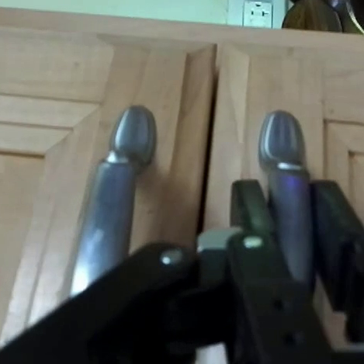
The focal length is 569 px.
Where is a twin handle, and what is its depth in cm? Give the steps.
Location: (113, 200)
Edges: (87, 196), (133, 208)
Span in the image = √((133 - 87)² + (208 - 196)²) = 48 px
Real span ≈ 1.4 cm
Depth = focal length × real span / span in the image = 569 × 1.4 / 48 = 16.6 cm
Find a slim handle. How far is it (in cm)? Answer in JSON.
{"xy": [290, 196], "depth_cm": 16.5}
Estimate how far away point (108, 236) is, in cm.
15.6
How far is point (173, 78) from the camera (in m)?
0.211
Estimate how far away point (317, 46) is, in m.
0.229
